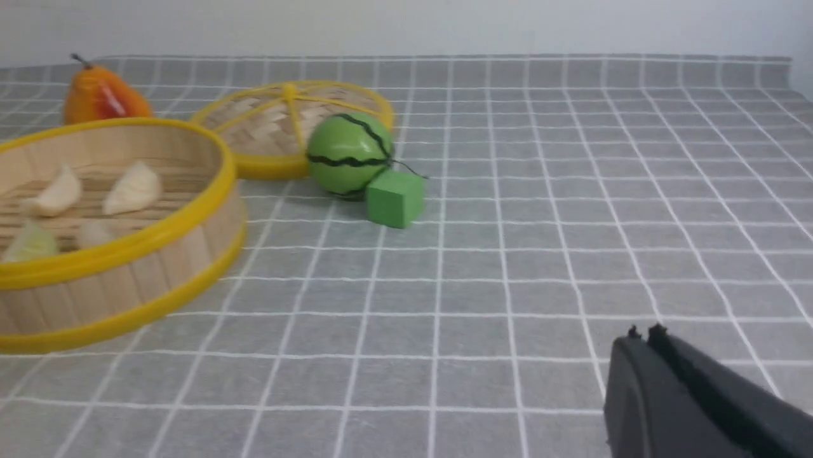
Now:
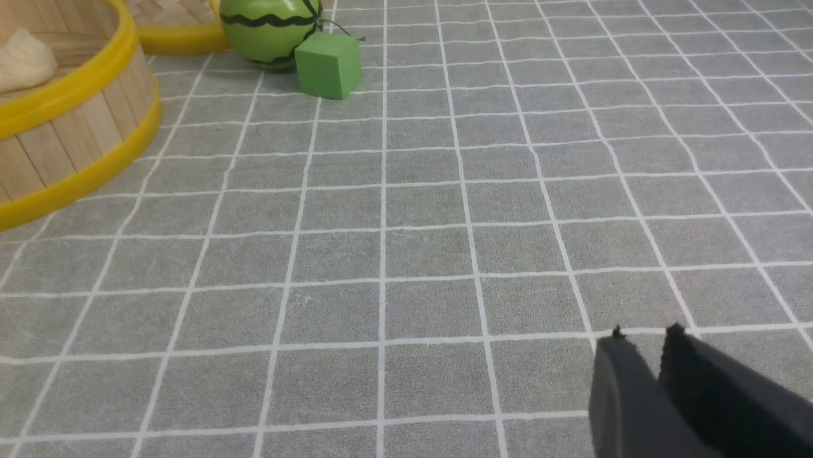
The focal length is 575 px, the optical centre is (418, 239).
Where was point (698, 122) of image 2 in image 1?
[738, 267]
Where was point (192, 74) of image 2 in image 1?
[275, 199]
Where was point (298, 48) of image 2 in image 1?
[370, 185]
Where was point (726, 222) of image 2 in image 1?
[764, 372]
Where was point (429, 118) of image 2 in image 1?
[480, 250]
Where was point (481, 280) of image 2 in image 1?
[524, 417]
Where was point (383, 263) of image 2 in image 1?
[434, 392]
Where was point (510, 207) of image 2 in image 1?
[555, 343]
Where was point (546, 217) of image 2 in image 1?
[588, 357]
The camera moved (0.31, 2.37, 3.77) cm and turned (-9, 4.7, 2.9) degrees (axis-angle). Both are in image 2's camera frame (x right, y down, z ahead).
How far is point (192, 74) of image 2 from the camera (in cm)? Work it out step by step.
In image 1: (275, 199)
Lens distortion: small
Without the rotation = (275, 199) rotated by (9, -4.7, -2.9) degrees = (215, 113)
Parallax in y = 113 - 74 = 39 px
Pixels from centre = 113 - 239 = -126 px
Depth = (focal length · move down - pixels from centre · move ahead) / parallax = (575 · 2.37 - (-126) · 3.77) / 39 = (1362.75 - (-475.02)) / 39 = 1837.77 / 39 = 47.1 cm
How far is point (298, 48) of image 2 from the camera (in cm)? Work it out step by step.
In image 1: (370, 185)
Lens distortion: small
Without the rotation = (370, 185) rotated by (9, -4.7, -2.9) degrees = (315, 94)
Parallax in y = 94 - 48 = 46 px
Pixels from centre = 94 - 239 = -145 px
Depth = (focal length · move down - pixels from centre · move ahead) / parallax = (575 · 2.37 - (-145) · 3.77) / 46 = (1362.75 - (-546.65)) / 46 = 1909.4 / 46 = 41.5 cm
